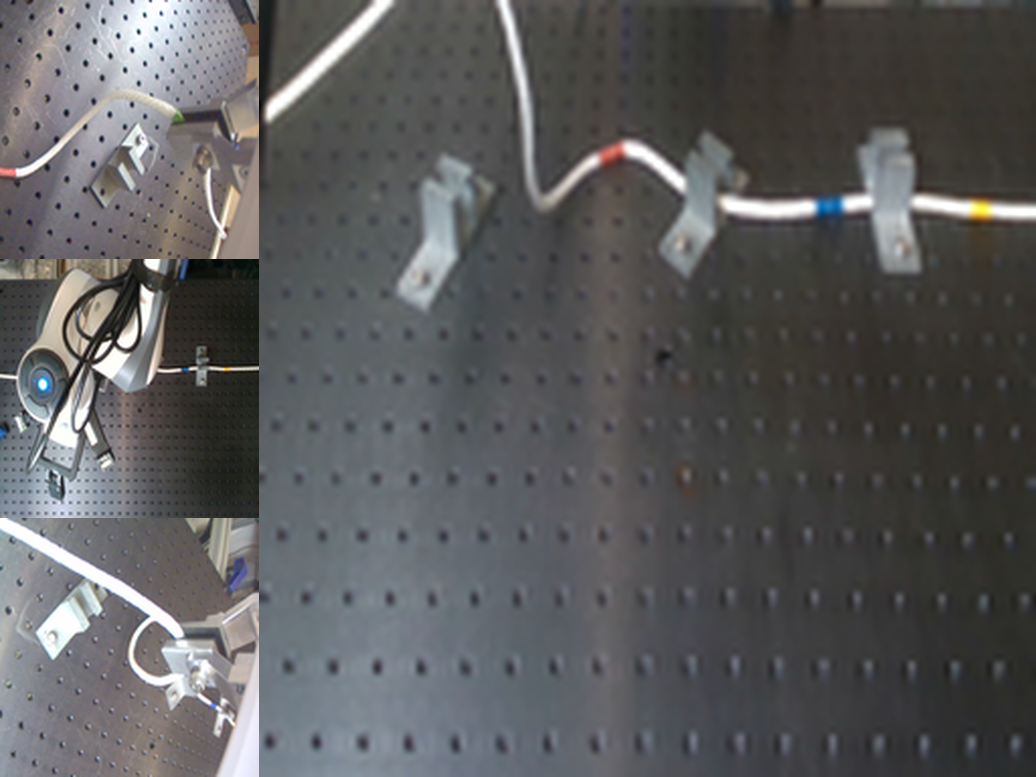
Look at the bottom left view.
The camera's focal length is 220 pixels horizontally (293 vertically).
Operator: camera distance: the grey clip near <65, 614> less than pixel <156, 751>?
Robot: Yes
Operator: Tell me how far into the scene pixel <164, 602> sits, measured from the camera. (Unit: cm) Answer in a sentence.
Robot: Looking through the camera, pixel <164, 602> is about 32.1cm away.
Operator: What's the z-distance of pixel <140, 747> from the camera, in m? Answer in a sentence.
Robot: Measured from the camera, pixel <140, 747> is 0.290m away.
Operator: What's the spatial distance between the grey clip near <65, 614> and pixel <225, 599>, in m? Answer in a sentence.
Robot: The straight-line distance between the grey clip near <65, 614> and pixel <225, 599> is 0.359m.
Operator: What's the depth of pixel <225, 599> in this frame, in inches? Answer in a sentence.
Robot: Pixel <225, 599> has a depth from the camera of 17.3in.
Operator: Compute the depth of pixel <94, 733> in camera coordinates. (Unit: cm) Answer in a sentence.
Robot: In this image, the depth of pixel <94, 733> is roughly 24.8cm.
